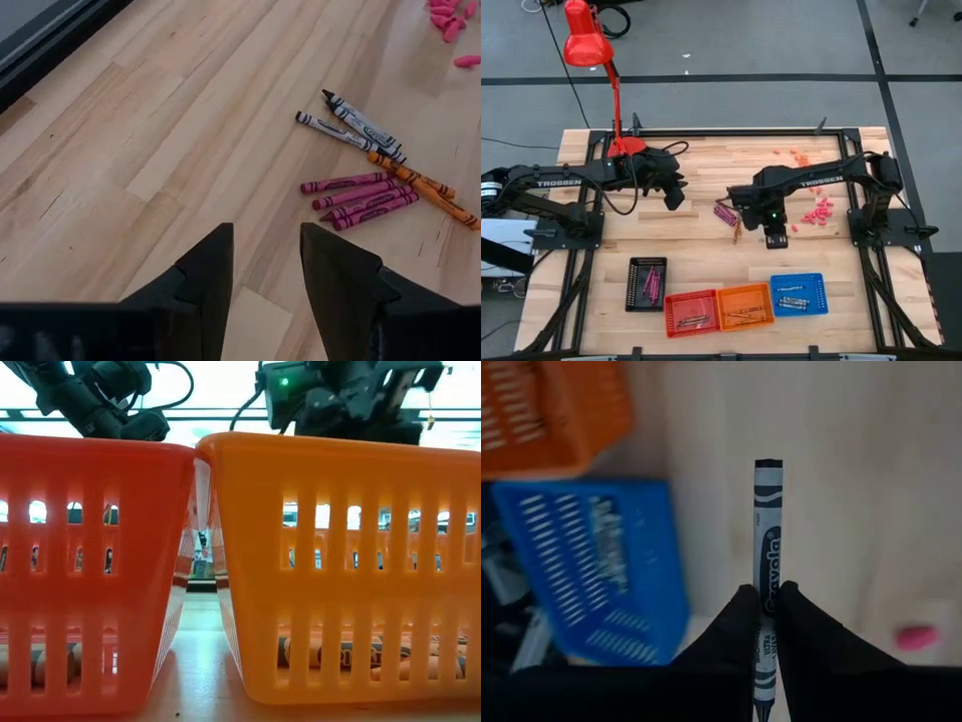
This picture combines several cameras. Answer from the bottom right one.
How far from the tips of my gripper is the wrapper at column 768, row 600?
10 millimetres in a straight line.
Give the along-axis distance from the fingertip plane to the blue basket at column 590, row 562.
167 millimetres ahead.
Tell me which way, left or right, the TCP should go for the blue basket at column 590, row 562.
I'd say left.
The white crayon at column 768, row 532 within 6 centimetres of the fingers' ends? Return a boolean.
true
